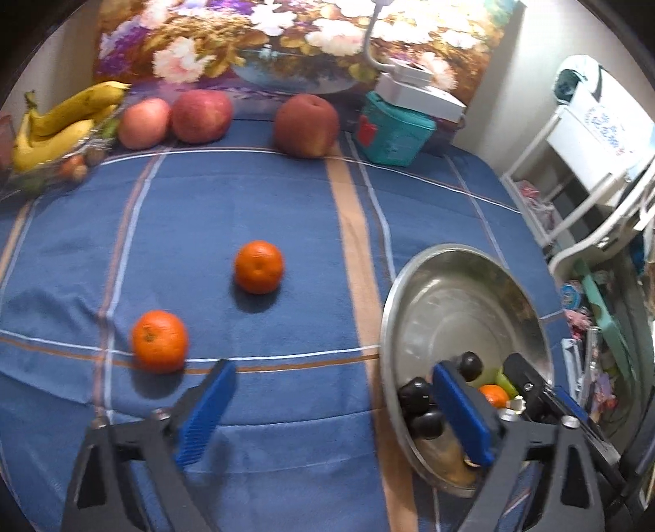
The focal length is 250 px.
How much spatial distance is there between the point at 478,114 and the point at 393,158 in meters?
0.305

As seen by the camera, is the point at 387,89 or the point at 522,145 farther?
the point at 522,145

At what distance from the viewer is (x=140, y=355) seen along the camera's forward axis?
0.112 meters

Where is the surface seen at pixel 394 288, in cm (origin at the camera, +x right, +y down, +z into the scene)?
(4.8, 1.6, 17.7)

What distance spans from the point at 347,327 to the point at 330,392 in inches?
1.97

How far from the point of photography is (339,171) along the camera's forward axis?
27.4 centimetres

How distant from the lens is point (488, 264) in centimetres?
23.2

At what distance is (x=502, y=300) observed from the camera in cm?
23.8

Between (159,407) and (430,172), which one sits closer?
(159,407)

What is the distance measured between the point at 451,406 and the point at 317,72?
37.2 cm

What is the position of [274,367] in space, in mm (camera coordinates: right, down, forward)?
(-36, 67, 156)

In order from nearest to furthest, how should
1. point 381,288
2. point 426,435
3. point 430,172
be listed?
point 426,435 → point 381,288 → point 430,172

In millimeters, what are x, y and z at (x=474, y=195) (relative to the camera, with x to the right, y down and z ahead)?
(246, -124, 364)

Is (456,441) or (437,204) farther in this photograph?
(437,204)

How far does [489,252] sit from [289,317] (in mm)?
280

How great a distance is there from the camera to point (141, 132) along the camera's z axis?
0.673ft

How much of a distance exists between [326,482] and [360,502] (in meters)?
0.031

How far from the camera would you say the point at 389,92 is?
23.7 cm

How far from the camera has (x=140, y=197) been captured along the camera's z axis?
7.51 inches

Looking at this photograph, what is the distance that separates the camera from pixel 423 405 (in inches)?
5.92

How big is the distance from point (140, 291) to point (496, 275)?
340mm

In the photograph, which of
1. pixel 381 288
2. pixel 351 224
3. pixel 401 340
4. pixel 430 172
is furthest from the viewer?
pixel 430 172

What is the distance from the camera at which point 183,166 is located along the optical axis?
224mm
